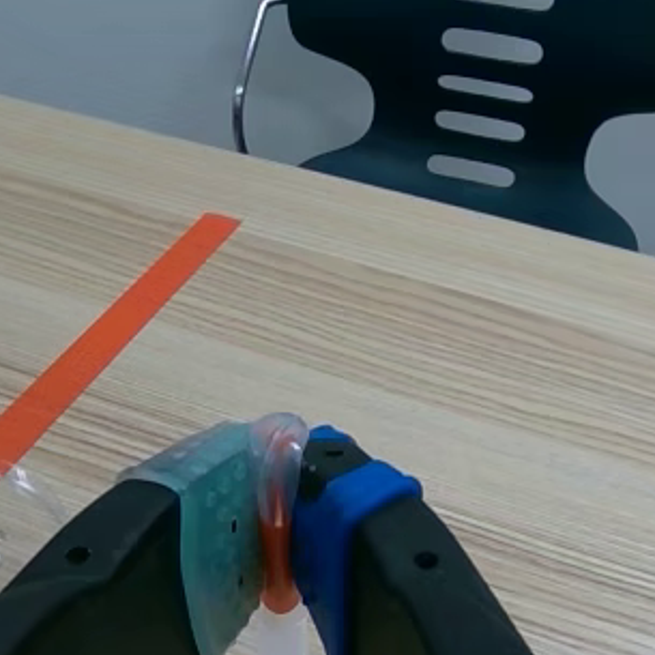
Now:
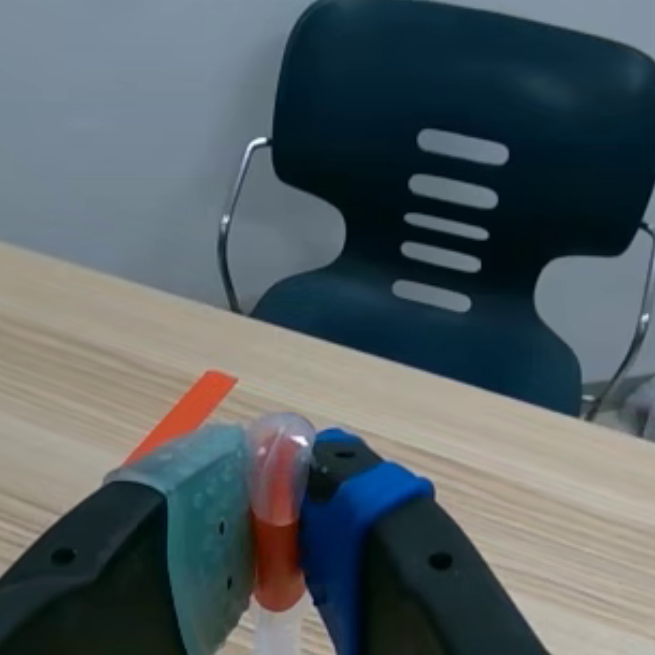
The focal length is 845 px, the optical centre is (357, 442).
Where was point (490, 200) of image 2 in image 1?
[534, 54]
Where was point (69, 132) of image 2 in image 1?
[65, 1]
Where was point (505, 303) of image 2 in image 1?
[553, 174]
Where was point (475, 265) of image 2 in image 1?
[518, 132]
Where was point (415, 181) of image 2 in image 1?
[449, 37]
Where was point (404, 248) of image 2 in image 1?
[439, 117]
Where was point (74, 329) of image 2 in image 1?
[49, 174]
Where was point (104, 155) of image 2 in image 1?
[105, 27]
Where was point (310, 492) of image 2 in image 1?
on the gripper
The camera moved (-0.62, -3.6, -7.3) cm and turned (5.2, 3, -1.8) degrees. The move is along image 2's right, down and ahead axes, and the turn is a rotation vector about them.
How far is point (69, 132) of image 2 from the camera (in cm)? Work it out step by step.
Match in image 1: (65, 1)
Lens distortion: too large to triangulate
Estimated depth ≈ 100.1 cm
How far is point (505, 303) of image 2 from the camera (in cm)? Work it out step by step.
Match in image 1: (553, 174)
Lens distortion: small
With the camera's turn undone = (553, 174) rotated by (-5.2, -3, 1.8) degrees = (510, 264)
Shift in y = 264 − 303 = -39 px
Pixels from centre = 264 − 442 = -178 px
Depth = (focal length × move down − pixels from centre × move ahead) ÷ shift = (845 × (-3.6) − (-178) × (-7.3)) ÷ (-39) = (-3042 − 1299.4) ÷ (-39) = -4341.4 ÷ (-39) = 111.3 cm
